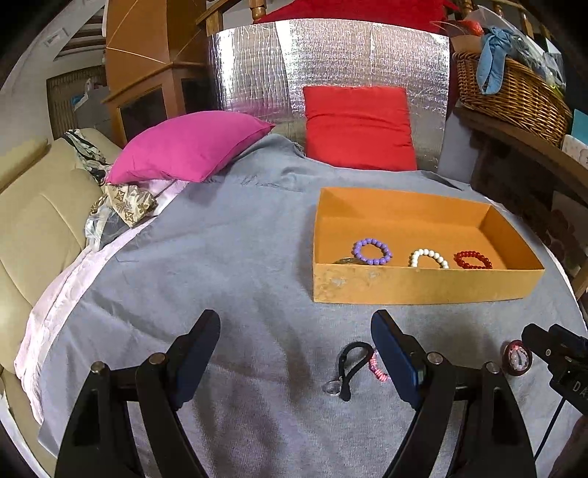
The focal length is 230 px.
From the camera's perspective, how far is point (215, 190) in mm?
502

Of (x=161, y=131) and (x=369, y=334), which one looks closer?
(x=369, y=334)

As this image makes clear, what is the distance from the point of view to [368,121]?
0.67 meters

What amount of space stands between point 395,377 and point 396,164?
2.438 ft

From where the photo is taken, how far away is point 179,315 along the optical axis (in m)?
0.26

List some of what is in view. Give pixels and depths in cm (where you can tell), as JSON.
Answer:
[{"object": "beige sofa", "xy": [33, 220]}, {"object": "wicker basket", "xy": [515, 92]}, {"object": "ring", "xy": [347, 370]}, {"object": "dark red bangle", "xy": [517, 357]}, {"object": "purple bead bracelet", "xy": [371, 252]}, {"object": "orange cardboard box", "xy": [422, 283], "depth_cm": 21.8}]

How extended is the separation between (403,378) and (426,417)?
27 mm

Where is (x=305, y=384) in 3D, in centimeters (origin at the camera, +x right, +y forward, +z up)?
(1.1, 19.2, -12.9)

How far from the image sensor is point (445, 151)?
789mm

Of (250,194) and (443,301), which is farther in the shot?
(250,194)

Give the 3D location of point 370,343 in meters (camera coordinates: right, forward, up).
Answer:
(0.082, 0.217, -0.098)

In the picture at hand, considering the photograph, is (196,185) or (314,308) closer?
(314,308)

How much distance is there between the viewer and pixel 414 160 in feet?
2.22

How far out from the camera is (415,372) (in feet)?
0.21

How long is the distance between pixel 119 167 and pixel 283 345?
603mm

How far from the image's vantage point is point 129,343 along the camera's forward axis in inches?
8.72

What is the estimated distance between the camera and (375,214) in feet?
1.27

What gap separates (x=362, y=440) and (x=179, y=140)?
58.0 centimetres
